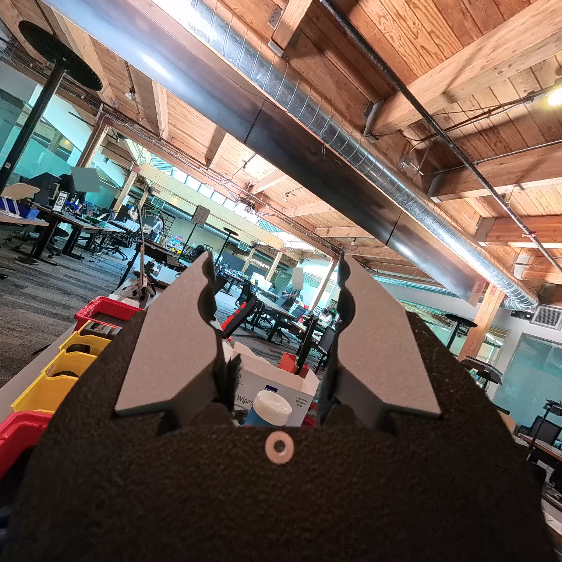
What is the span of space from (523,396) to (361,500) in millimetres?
6690

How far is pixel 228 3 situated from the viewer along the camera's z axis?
202.1cm

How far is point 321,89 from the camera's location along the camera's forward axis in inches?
97.28

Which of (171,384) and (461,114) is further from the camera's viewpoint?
(461,114)

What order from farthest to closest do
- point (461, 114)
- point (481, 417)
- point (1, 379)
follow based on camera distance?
point (461, 114) > point (1, 379) > point (481, 417)

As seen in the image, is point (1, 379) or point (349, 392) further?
point (1, 379)

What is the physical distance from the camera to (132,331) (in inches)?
3.16

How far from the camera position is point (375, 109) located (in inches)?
104.45

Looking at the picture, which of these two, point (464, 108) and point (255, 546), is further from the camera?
point (464, 108)

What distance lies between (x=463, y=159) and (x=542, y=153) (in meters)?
0.847

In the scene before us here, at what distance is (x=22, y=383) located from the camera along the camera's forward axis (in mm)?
550

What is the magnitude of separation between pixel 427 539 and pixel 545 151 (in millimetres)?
3521

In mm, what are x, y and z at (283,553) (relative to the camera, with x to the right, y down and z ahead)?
(0, 42, 38)

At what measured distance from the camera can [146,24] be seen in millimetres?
1984

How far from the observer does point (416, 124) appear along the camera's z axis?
269.3 centimetres

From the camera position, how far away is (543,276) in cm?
396.4

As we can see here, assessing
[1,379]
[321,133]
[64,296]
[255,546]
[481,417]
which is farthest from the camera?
[64,296]

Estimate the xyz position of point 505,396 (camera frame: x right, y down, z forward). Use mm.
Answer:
(4276, 2199, 4800)

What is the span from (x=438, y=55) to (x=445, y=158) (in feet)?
4.145

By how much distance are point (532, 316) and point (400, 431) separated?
22.438 feet

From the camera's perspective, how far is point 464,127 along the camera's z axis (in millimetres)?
2489

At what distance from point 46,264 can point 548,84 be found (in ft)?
19.644

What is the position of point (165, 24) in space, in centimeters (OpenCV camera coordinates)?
(-98.2, -218.2, 203.6)
